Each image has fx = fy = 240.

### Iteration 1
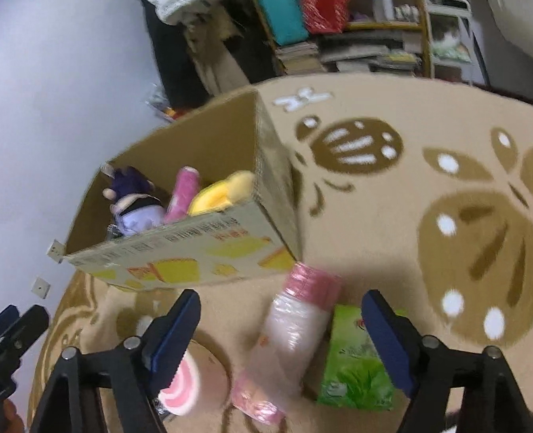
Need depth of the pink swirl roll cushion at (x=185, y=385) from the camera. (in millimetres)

140 mm

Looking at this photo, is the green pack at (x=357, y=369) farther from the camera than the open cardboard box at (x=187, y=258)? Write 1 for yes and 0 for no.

0


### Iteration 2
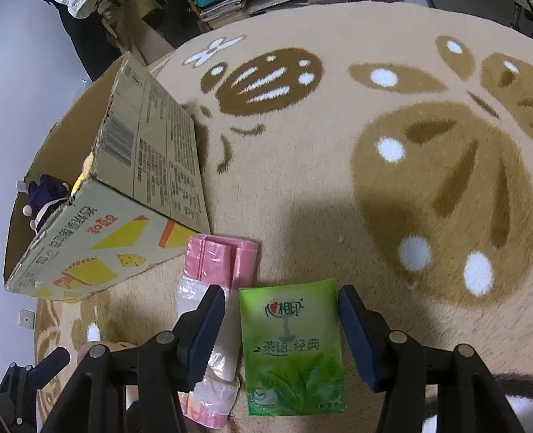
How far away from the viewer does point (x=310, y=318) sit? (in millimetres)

105 mm

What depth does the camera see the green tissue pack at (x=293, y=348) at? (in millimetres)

103 mm

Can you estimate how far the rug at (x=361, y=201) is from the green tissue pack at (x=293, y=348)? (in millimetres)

100 mm

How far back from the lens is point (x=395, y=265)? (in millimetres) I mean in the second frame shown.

129 mm

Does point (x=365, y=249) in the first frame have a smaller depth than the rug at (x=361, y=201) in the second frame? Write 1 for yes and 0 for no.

0

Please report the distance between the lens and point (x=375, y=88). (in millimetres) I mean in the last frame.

178 mm

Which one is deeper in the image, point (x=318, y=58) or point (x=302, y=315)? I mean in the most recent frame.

point (x=318, y=58)

